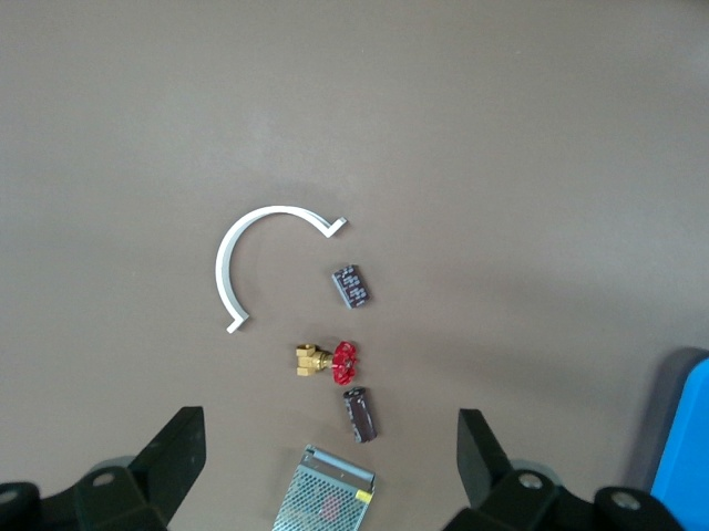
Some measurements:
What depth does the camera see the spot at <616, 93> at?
0.476 metres
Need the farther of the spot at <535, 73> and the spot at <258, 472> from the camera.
the spot at <258, 472>
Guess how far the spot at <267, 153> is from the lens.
0.524 metres
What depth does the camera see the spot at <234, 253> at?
0.544 metres
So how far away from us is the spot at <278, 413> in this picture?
0.564 metres
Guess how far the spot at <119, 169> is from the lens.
0.546 metres
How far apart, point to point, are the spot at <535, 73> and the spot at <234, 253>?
0.416 metres
